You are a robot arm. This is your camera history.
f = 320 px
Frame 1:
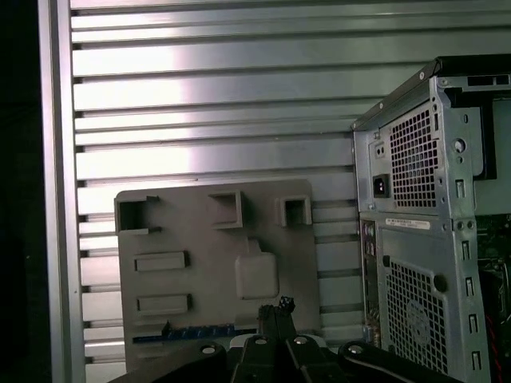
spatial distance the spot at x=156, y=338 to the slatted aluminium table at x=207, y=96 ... 10.6 in
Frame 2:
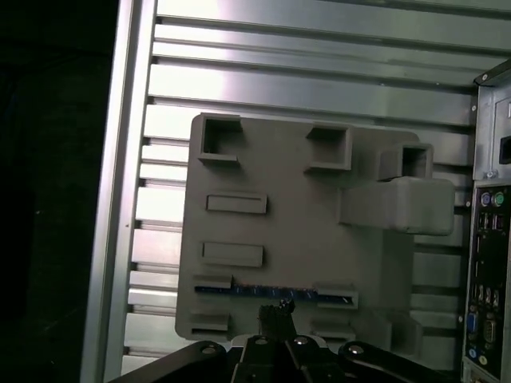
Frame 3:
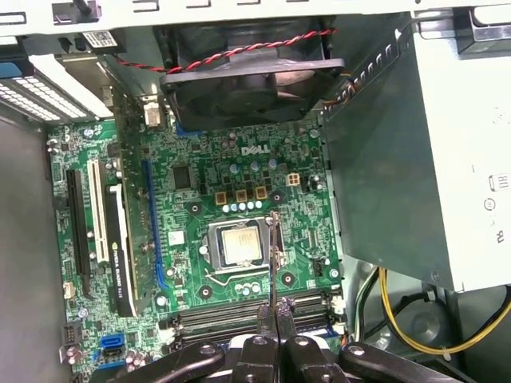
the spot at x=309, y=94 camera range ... 8.0 in
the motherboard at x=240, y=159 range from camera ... 11.5 in
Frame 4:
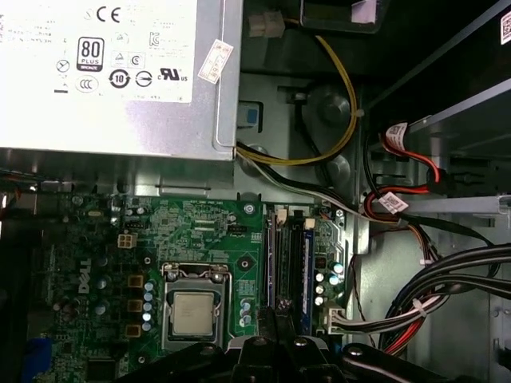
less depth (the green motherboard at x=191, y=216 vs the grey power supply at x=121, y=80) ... the grey power supply
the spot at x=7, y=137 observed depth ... 4.1 in
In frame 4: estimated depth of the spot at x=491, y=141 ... 8.3 in
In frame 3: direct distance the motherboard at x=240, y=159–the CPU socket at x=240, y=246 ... 3.1 in
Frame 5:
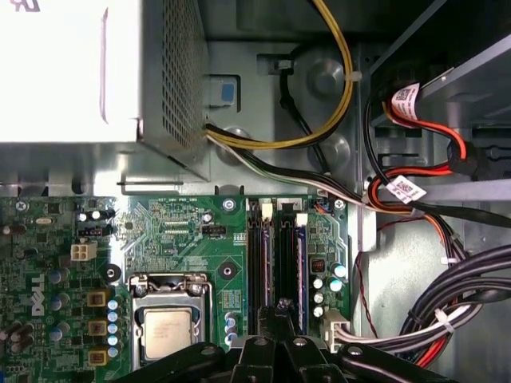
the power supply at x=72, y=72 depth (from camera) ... 2.6 in
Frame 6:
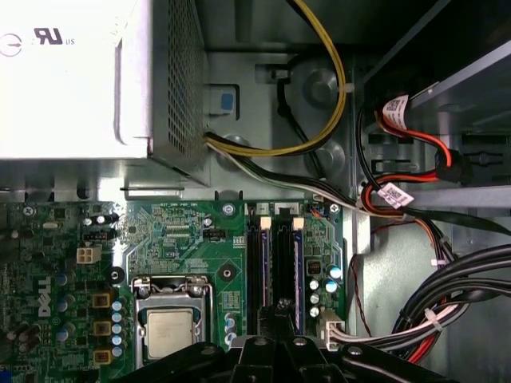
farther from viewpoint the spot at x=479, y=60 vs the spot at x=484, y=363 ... the spot at x=484, y=363
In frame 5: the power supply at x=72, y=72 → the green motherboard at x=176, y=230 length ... 5.9 in
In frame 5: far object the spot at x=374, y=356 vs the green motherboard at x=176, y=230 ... the green motherboard at x=176, y=230
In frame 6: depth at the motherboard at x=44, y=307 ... 8.2 in
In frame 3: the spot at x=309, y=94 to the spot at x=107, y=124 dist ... 7.2 in
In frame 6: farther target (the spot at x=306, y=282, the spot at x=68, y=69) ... the spot at x=306, y=282
